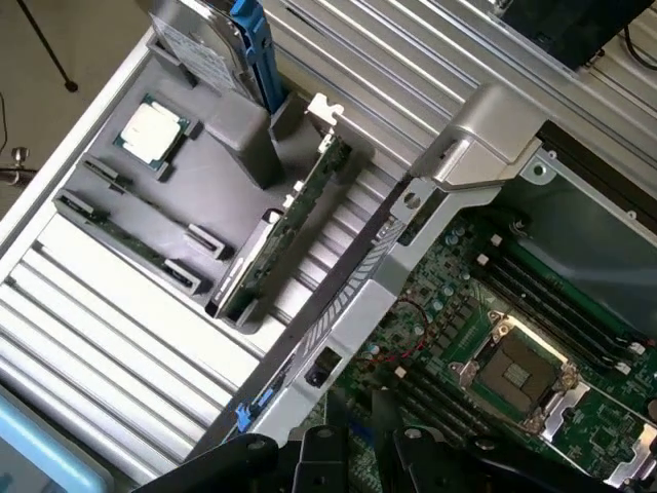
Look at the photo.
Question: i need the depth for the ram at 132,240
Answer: about 351 millimeters

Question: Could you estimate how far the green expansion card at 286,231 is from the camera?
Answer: about 308 millimeters

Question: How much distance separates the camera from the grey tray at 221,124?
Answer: about 228 millimeters

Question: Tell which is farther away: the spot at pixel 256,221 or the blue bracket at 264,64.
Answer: the spot at pixel 256,221

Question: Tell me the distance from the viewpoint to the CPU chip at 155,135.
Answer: about 352 millimeters

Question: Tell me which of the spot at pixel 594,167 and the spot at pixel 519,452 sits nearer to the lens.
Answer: the spot at pixel 519,452

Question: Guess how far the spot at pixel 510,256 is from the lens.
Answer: about 348 millimeters

